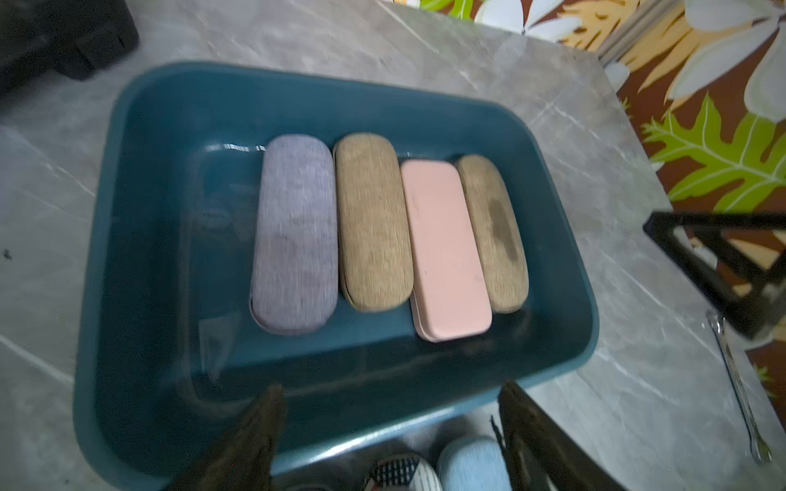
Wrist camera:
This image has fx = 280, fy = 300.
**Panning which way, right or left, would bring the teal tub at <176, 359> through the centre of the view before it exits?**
left

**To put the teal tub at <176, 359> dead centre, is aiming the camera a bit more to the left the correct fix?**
yes

